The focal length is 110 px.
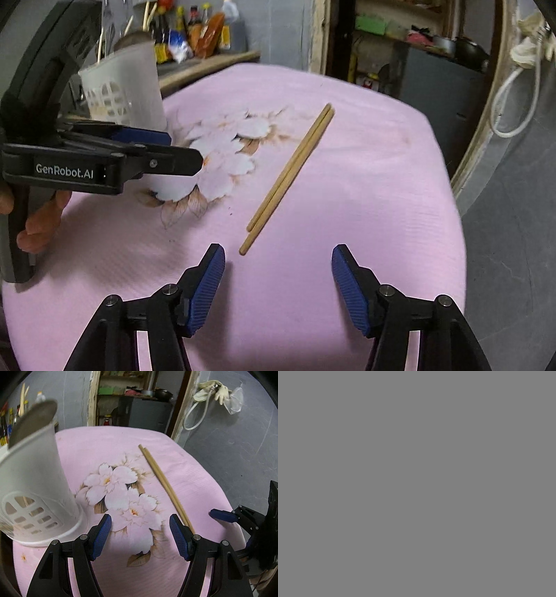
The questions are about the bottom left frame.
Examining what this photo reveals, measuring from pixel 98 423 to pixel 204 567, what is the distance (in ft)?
6.20

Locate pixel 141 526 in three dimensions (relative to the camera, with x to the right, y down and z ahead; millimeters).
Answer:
(3, 52, 139)

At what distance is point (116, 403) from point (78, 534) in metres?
2.00

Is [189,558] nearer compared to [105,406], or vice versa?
[189,558]

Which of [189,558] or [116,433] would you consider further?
[116,433]

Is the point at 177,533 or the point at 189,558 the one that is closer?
the point at 189,558

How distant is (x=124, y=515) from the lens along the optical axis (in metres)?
0.14

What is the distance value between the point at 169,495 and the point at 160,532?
70 millimetres

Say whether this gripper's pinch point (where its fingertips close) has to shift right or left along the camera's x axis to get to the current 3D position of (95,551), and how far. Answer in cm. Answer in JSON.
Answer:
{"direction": "left", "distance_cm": 3.4}

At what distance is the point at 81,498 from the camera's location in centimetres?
15.1

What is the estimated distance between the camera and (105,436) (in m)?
0.28

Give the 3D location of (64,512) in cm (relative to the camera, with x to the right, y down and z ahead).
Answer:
(-7.2, 2.3, 8.2)

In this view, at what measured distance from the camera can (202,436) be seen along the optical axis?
688 mm

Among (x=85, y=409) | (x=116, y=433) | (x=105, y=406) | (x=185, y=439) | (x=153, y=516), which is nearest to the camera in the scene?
(x=153, y=516)

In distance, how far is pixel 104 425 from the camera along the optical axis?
1.34 metres

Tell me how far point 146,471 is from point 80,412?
624mm

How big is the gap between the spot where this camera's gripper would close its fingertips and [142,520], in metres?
0.02

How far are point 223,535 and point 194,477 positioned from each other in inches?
5.96

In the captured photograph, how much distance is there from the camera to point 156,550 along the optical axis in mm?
122

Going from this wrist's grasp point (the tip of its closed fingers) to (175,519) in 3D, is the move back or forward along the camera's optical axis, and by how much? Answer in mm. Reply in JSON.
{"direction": "back", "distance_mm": 28}

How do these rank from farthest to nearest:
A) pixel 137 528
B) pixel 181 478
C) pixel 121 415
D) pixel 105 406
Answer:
pixel 105 406 → pixel 121 415 → pixel 181 478 → pixel 137 528

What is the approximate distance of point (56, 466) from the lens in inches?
2.46

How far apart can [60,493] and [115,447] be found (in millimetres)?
213

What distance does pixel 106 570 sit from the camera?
0.303 ft

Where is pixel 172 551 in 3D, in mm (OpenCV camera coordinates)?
(47, 88, 125)

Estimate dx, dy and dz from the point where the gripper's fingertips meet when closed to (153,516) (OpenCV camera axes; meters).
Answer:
(0.022, 0.008, 0.026)

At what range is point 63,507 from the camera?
0.261ft
